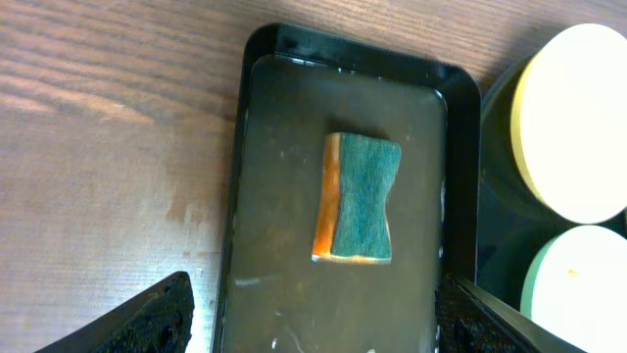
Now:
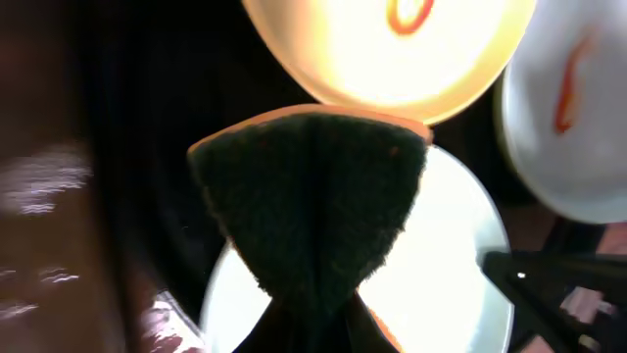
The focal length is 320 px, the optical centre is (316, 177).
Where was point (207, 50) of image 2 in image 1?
[485, 168]
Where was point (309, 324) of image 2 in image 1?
moved
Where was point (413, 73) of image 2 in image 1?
[579, 190]
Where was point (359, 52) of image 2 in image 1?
[553, 176]
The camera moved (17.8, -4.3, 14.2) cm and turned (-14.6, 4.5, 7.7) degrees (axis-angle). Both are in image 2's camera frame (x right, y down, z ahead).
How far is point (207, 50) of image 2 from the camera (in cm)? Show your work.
Match in image 1: (485, 168)
Lens distortion: small
With the camera's turn undone = (485, 168) rotated by (14.6, -4.5, -7.7) degrees = (453, 64)
Parallax in x = 453 − 207 = 246 px
Pixels from centre = 453 − 316 = 137 px
Depth = (focal length × move right − pixels from centre × move ahead) / parallax = (320 × 17.8 − 137 × 14.2) / 246 = (5696 − 1945.4) / 246 = 3750.6 / 246 = 15.2 cm
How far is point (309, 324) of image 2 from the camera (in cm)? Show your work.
Match in image 1: it moved, so can't triangulate
Estimated depth ≈ 6.7 cm
